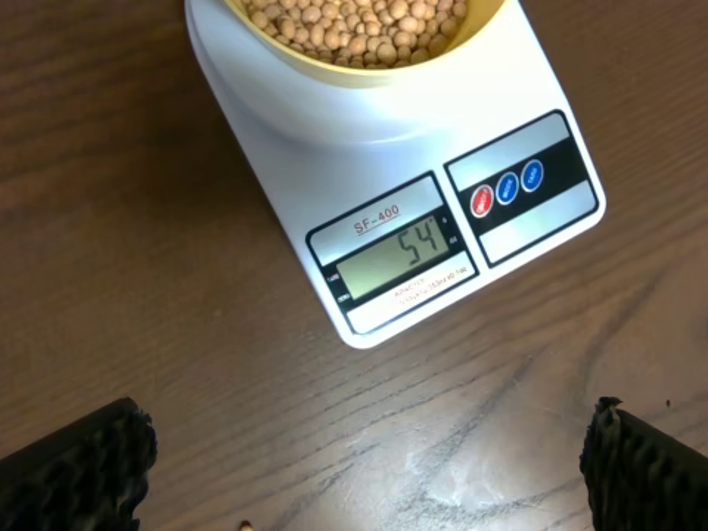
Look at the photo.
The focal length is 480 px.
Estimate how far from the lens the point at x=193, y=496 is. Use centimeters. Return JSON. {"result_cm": 23.1}
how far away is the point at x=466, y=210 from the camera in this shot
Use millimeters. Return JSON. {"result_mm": 227}
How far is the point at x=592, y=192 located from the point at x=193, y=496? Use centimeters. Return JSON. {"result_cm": 24.6}
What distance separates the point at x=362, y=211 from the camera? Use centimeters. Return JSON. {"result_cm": 22.0}
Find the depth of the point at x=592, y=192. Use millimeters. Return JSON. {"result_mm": 237}
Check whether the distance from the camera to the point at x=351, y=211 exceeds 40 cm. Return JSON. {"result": false}
